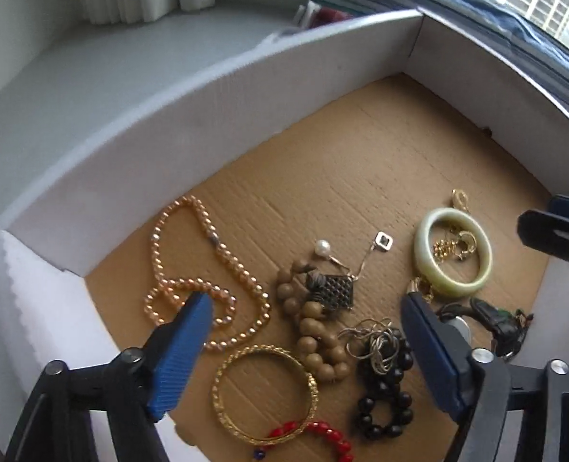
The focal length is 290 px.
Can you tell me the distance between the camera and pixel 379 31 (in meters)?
0.241

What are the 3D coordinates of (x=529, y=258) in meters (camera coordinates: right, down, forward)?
(0.247, 0.032, 0.222)

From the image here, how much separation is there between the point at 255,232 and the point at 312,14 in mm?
363

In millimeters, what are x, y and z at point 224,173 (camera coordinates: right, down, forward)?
(-52, -50, 249)

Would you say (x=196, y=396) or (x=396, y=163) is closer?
(x=196, y=396)

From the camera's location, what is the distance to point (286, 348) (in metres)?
0.187

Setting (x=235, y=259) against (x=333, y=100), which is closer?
(x=235, y=259)

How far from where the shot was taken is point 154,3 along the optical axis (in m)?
0.402

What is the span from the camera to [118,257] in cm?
21.0

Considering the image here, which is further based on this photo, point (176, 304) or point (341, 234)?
point (341, 234)

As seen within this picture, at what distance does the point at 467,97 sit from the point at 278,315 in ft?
1.115

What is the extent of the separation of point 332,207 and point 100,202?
6.95 inches

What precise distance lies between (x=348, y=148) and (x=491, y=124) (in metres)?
0.207

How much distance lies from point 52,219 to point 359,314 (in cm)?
21.7

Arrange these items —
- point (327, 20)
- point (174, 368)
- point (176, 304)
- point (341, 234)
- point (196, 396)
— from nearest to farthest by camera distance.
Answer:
point (174, 368) < point (196, 396) < point (176, 304) < point (341, 234) < point (327, 20)

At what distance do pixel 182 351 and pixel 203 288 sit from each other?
11.5cm

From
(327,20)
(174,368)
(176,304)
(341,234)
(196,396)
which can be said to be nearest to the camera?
(174,368)

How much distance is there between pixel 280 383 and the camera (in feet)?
0.574

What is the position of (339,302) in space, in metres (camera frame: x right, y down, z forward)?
(0.036, 0.047, 0.189)

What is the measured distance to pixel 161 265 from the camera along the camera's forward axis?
8.13 inches

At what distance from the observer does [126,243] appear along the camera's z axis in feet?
0.706

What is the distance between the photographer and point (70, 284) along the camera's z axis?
0.175 meters

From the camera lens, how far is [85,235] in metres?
0.176
